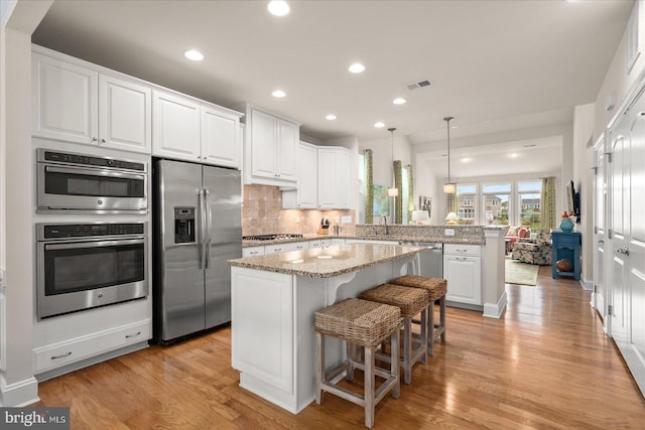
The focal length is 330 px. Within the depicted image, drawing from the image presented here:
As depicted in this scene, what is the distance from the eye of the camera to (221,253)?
11.2 feet

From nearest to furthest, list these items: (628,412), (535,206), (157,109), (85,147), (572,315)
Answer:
(628,412)
(85,147)
(157,109)
(572,315)
(535,206)

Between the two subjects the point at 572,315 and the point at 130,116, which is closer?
the point at 130,116

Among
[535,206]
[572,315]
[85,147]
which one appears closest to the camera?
[85,147]

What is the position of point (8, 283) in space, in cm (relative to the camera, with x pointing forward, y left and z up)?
(204, 194, -42)

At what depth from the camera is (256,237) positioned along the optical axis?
4461mm

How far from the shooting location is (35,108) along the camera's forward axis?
88.4 inches

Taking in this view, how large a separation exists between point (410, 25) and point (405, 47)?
32 centimetres

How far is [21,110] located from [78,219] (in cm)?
79

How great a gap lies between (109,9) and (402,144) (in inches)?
324

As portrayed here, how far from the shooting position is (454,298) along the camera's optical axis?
4211 millimetres

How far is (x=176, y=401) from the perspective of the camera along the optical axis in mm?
2105

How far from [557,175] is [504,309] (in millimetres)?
9228

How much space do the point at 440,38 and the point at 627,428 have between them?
2.80 metres

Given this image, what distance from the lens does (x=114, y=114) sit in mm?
2668

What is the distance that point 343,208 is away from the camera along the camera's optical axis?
5.72 meters

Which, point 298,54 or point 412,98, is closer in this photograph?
point 298,54

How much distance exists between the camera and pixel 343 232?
5871 mm

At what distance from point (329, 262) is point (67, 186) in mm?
1981

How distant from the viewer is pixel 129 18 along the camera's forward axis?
2348 mm

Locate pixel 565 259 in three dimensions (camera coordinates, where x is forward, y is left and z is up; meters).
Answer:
(6.13, -4.51, -0.82)

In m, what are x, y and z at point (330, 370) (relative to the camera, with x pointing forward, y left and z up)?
(2.30, -0.05, -1.08)

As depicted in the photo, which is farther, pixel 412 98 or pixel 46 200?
pixel 412 98
